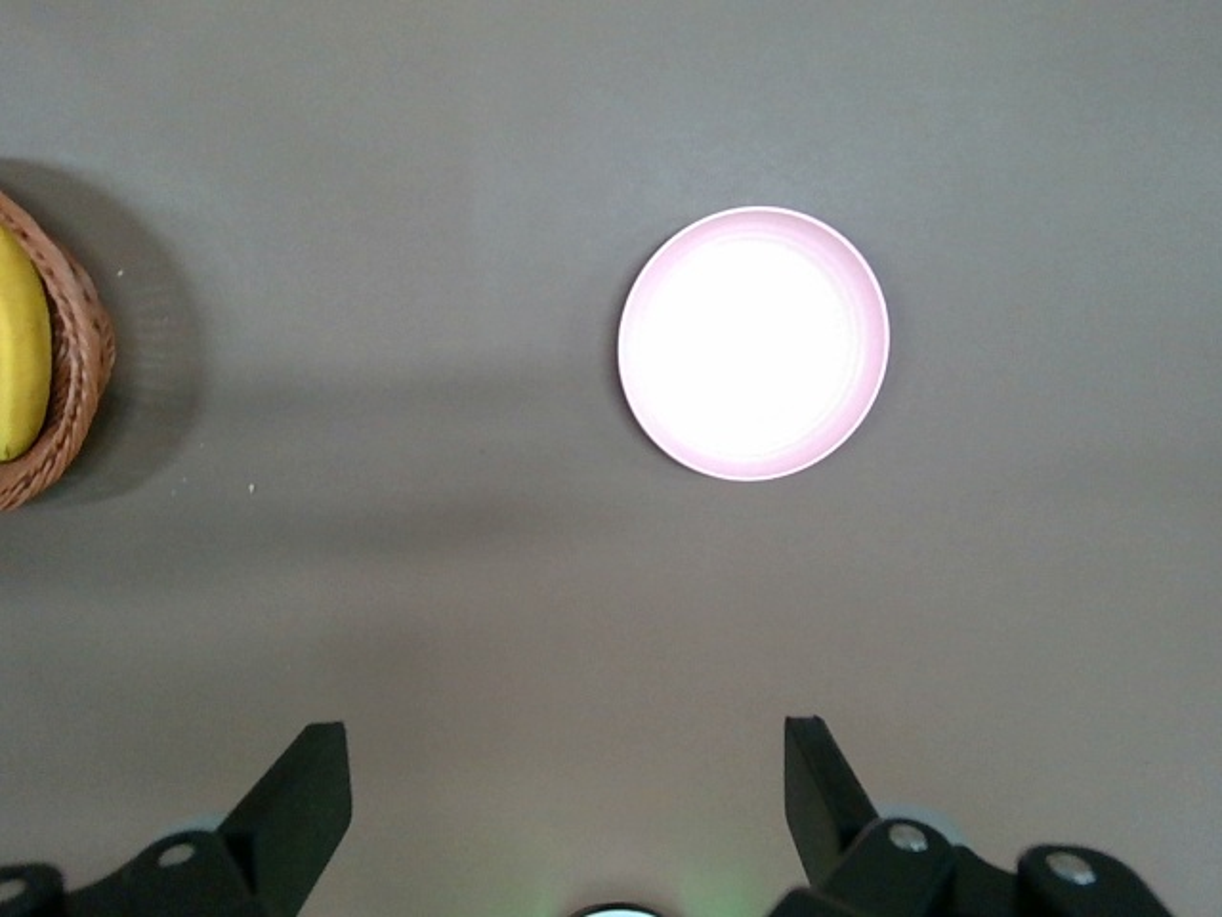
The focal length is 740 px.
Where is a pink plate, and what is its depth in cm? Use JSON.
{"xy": [755, 344], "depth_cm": 55.2}
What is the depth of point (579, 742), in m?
0.638
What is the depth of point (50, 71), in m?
0.501
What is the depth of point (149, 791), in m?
0.639
